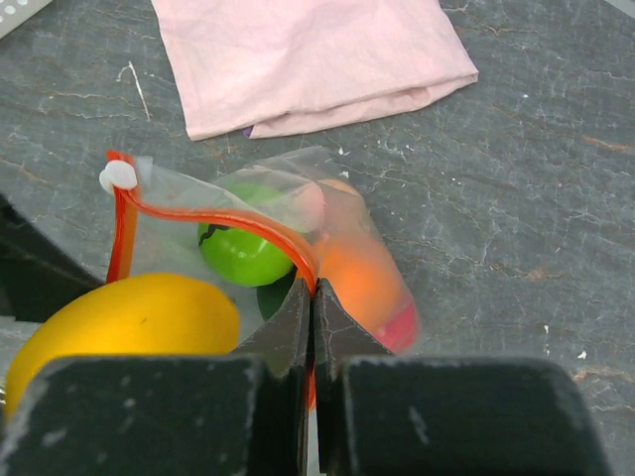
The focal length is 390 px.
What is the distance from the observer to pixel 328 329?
94 mm

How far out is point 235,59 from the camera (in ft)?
1.304

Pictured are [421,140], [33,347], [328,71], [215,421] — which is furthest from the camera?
[421,140]

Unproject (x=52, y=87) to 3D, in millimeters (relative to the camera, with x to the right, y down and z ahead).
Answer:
(-272, -155, 392)

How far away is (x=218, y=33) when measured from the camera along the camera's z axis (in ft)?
1.302

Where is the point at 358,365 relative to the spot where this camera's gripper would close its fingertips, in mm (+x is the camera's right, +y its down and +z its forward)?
(5, -6, -115)

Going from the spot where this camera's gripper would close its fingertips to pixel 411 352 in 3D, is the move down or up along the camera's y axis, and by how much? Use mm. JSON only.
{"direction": "down", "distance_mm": 97}

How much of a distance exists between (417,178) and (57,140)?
371 mm

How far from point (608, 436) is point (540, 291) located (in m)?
0.162

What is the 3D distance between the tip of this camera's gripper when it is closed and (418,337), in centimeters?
27.7

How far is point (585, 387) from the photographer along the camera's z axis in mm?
399

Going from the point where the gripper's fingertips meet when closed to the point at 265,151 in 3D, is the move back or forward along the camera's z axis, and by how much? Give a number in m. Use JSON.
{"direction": "forward", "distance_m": 0.252}

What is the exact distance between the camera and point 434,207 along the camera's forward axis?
408 mm

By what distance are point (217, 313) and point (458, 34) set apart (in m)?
0.433

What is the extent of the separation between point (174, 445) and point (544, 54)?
54.1cm

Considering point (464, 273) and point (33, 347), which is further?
point (464, 273)

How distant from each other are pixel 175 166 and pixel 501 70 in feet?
1.222

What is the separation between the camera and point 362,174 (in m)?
0.406

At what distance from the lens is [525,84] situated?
1.420 feet

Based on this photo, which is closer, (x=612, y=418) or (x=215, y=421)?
(x=215, y=421)

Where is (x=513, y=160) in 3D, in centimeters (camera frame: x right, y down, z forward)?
(21.5, -8.7, 42.1)

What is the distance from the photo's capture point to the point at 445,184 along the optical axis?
412mm

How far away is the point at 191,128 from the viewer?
0.389 m

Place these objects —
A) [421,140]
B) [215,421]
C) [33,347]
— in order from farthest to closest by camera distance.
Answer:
[421,140] → [33,347] → [215,421]

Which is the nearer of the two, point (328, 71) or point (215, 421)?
point (215, 421)

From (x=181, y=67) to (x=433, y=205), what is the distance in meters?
0.298

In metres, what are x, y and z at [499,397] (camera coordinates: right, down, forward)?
(0.015, 0.013, 0.032)
